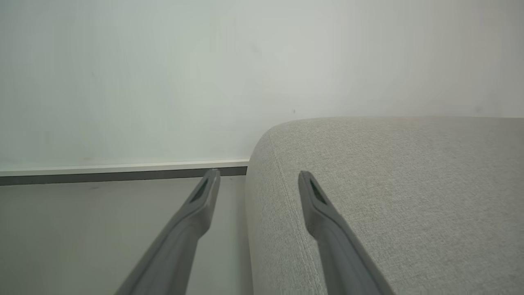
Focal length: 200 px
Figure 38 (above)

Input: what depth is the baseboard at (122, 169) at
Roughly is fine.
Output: 658 mm.
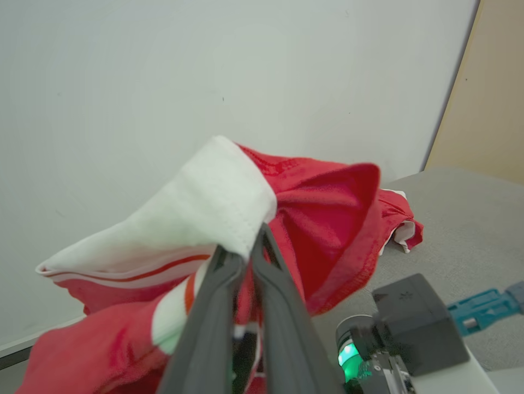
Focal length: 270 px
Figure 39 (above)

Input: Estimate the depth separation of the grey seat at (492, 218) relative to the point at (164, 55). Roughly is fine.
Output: 109 mm.
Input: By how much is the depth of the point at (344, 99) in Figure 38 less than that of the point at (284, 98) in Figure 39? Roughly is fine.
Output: 190 mm.
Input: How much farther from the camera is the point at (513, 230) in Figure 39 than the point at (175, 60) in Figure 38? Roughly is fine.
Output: 128 mm.
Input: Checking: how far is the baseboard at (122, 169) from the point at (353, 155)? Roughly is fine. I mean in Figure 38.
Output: 704 mm.
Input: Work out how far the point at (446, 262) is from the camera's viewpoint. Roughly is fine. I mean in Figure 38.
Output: 160 mm.
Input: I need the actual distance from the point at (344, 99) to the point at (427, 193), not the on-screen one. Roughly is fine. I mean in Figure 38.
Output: 482 mm.
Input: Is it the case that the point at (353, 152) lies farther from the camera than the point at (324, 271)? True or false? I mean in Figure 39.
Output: True.
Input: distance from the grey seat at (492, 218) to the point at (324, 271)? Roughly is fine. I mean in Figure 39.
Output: 761 mm.
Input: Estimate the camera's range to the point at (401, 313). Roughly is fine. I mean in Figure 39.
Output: 121 mm.
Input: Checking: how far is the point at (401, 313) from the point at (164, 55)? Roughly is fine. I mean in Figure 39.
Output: 629 mm.
